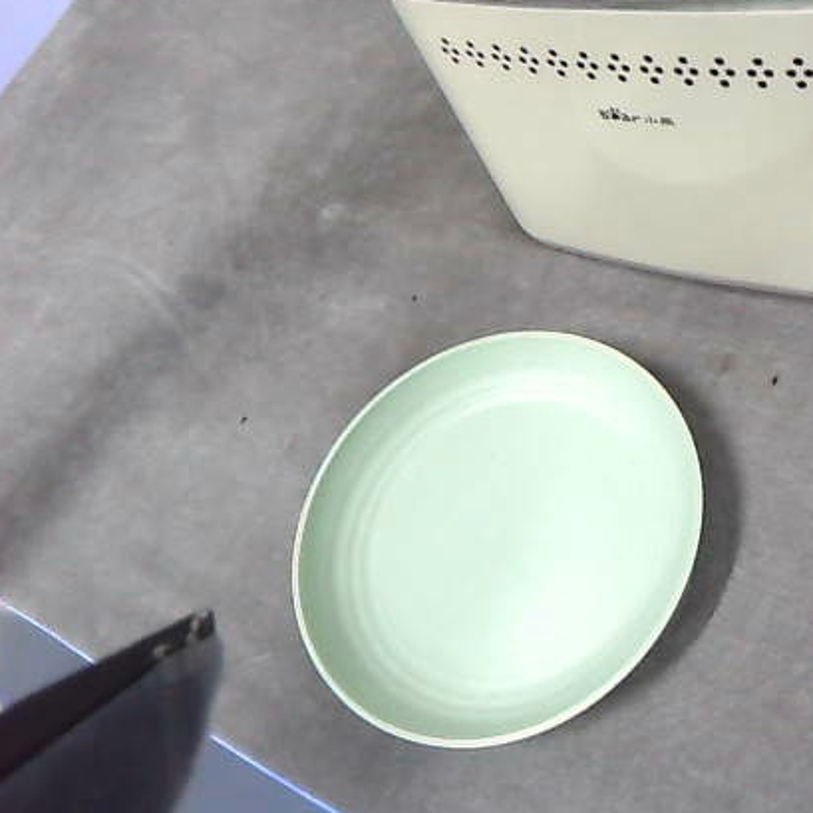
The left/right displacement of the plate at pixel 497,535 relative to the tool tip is 1.8 cm left.
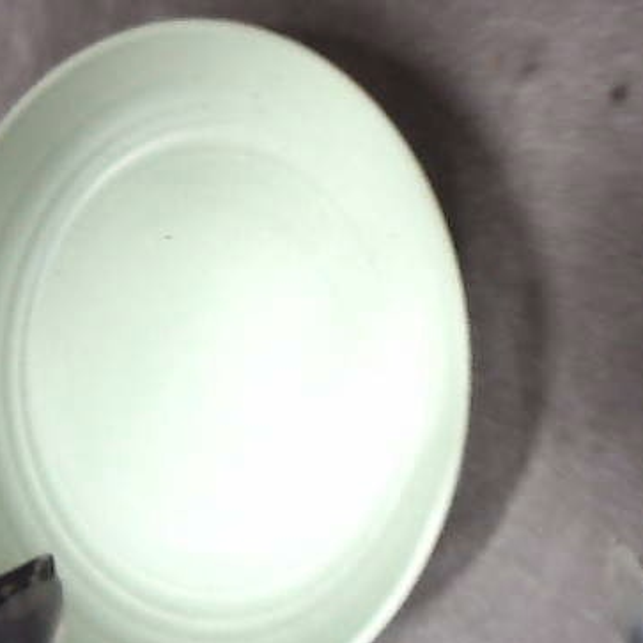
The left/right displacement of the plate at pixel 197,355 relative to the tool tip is 4.5 cm left.
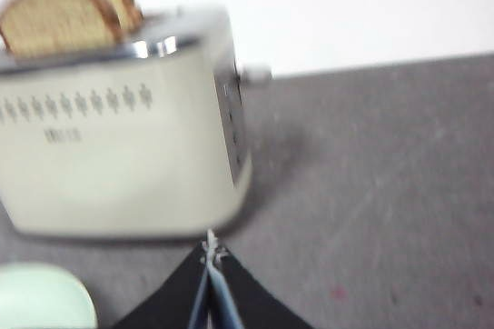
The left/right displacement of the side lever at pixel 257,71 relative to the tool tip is 4.4 cm right.
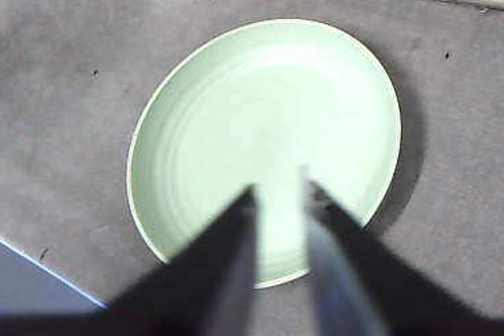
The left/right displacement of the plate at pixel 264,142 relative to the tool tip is 1.3 cm left.
